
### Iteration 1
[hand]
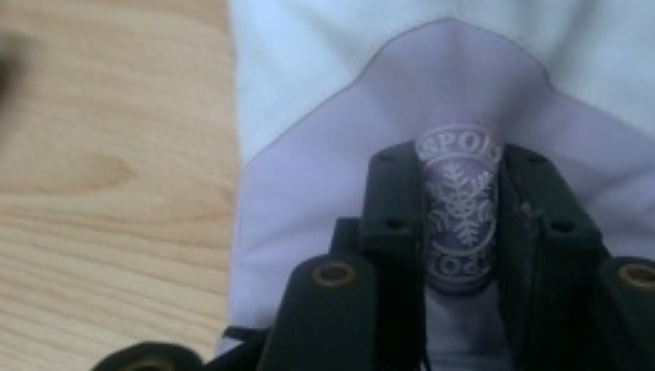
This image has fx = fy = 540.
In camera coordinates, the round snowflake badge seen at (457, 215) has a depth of 3.4 inches.
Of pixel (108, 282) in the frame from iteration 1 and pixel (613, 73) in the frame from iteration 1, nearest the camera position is pixel (613, 73) in the frame from iteration 1.
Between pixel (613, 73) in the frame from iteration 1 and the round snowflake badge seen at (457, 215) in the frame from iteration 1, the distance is 1.6 inches.

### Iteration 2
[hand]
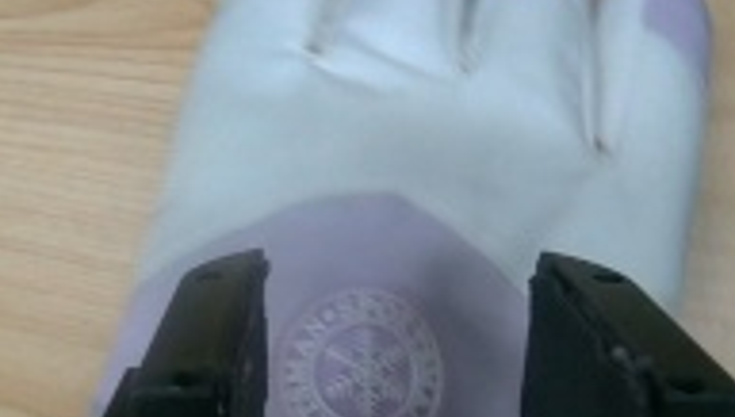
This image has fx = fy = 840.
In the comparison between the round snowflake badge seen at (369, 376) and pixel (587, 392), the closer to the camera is pixel (587, 392).
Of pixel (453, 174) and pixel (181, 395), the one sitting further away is pixel (453, 174).
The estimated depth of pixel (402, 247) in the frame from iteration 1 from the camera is 2.8 inches.
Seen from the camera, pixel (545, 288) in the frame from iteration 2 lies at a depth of 3.7 inches.

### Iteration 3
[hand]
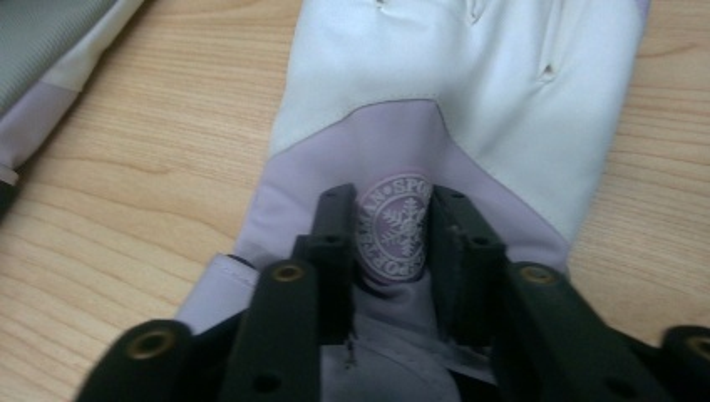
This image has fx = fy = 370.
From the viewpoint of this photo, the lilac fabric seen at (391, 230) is 3.6 inches away.
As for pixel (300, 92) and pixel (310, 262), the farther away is pixel (300, 92).

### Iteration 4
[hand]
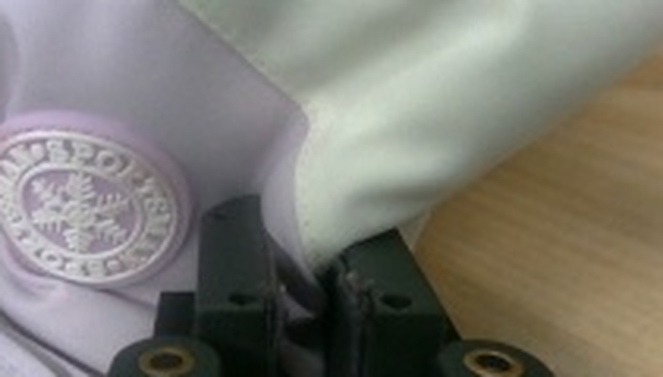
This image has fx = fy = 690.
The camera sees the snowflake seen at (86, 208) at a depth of 3.5 inches.
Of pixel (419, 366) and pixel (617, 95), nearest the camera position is pixel (419, 366).
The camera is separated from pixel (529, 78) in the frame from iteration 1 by 3.5 inches.
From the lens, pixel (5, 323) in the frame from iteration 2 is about 7.2 inches away.

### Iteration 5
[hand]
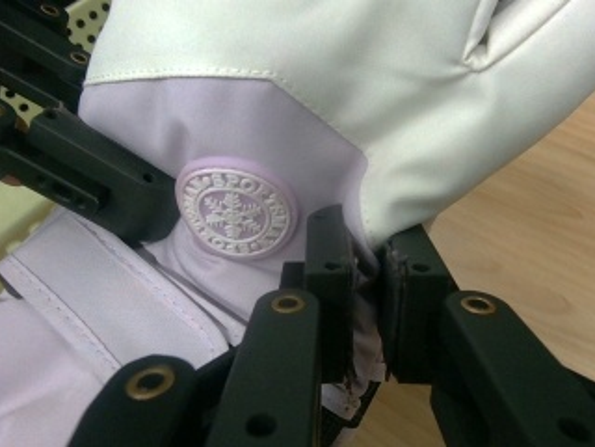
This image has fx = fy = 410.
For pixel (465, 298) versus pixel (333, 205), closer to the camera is pixel (465, 298).
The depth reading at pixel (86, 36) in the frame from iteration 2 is 8.6 inches.

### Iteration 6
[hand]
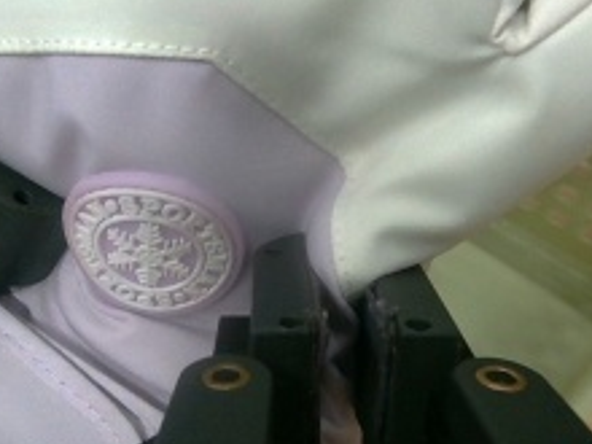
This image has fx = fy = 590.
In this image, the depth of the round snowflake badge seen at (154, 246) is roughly 3.5 inches.
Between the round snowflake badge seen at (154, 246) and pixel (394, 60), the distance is 1.7 inches.
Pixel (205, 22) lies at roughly 3.0 inches from the camera.
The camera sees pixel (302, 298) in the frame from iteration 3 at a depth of 2.4 inches.
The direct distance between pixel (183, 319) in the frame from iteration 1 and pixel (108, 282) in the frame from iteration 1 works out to 1.0 inches.
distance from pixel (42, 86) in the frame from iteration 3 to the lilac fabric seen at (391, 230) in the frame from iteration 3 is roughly 6.0 inches
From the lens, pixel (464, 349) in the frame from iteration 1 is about 3.4 inches away.
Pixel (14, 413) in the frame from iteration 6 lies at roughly 3.7 inches from the camera.
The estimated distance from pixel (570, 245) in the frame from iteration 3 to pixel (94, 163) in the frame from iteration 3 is 7.1 inches.
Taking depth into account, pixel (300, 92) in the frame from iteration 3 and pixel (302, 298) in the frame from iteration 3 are 3.0 inches apart.
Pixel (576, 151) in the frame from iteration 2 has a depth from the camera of 6.1 inches.
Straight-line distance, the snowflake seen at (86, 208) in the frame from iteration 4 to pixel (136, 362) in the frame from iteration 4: 1.2 inches.
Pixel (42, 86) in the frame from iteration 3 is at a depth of 5.7 inches.
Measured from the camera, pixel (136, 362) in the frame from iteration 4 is 2.5 inches away.
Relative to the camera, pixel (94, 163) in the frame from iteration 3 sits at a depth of 6.0 inches.
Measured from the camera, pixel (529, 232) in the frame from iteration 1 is 2.9 inches away.
